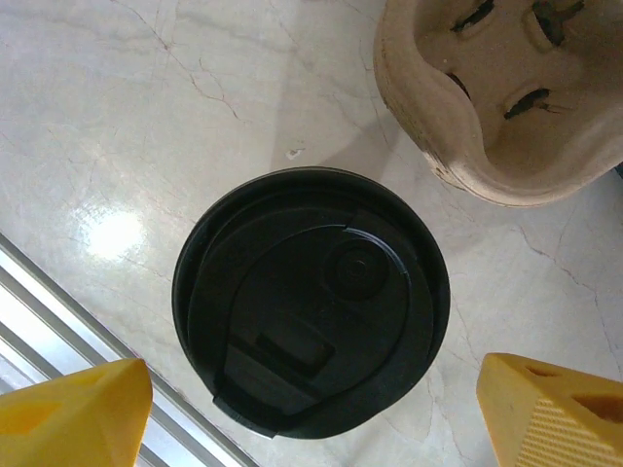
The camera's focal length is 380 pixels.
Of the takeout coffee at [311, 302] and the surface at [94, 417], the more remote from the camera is the takeout coffee at [311, 302].
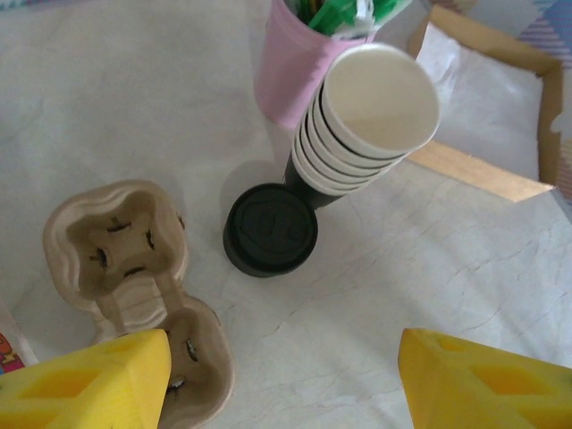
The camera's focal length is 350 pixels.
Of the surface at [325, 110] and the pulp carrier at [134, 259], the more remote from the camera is the pulp carrier at [134, 259].
